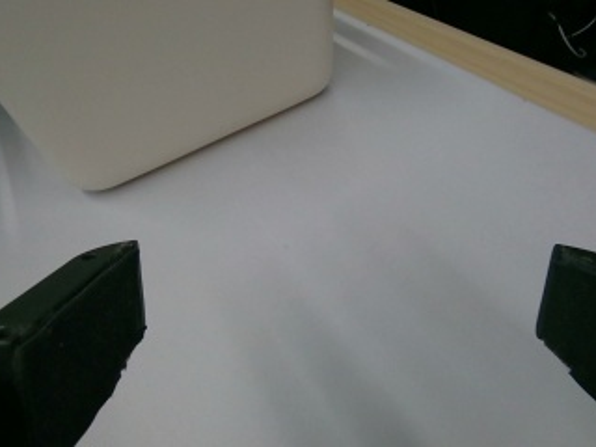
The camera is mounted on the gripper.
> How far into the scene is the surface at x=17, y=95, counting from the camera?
Around 9 inches.
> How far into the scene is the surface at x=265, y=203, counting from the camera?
Around 11 inches.
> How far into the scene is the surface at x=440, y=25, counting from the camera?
Around 18 inches.
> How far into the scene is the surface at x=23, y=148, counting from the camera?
Around 14 inches.
